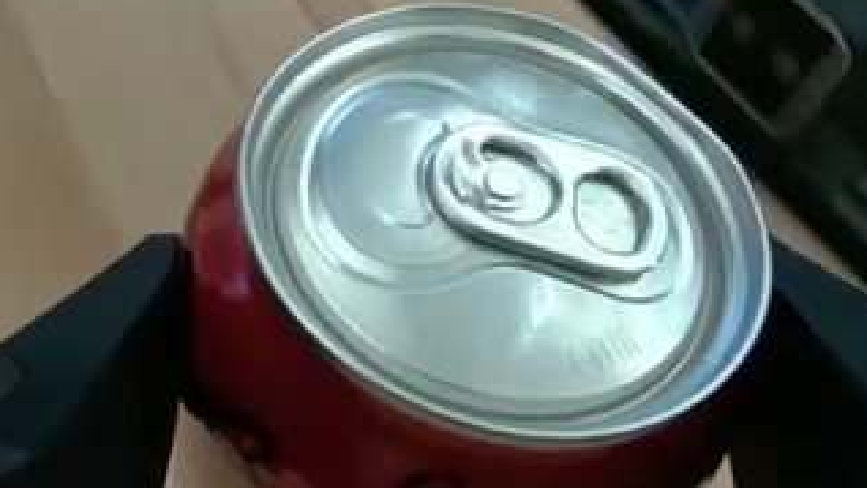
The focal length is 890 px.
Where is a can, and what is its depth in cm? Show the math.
Pixel: (481, 246)
Edge pixels: (192, 302), (767, 302)
Apparent size = 767 − 192 = 575 px
Actual size ≈ 5.4 cm
Distance from the camera = focal length × actual size ÷ apparent size = 890 × 5.4 ÷ 575 = 8.4 cm
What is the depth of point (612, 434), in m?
0.07
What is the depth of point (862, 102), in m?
0.26
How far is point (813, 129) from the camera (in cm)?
26.9
